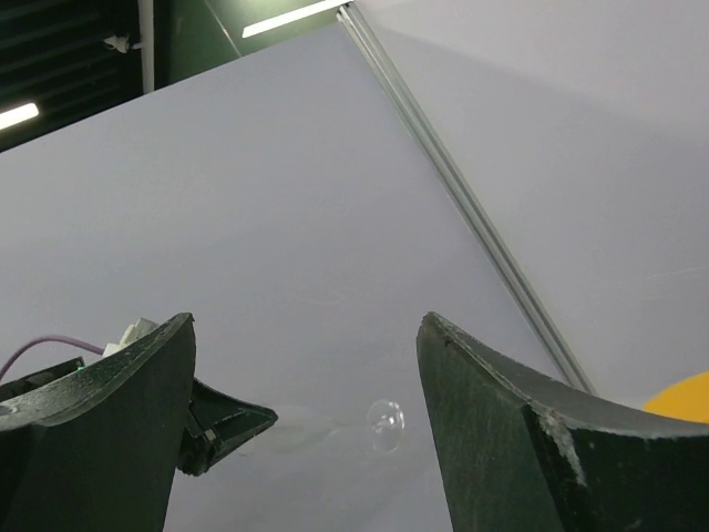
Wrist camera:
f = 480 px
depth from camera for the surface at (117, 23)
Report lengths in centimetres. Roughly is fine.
218 cm

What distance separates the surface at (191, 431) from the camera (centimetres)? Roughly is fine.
41 cm

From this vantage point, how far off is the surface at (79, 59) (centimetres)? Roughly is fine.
224 cm

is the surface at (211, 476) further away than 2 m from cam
No

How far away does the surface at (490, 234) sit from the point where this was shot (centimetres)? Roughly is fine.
96 cm

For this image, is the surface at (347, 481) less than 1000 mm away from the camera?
Yes

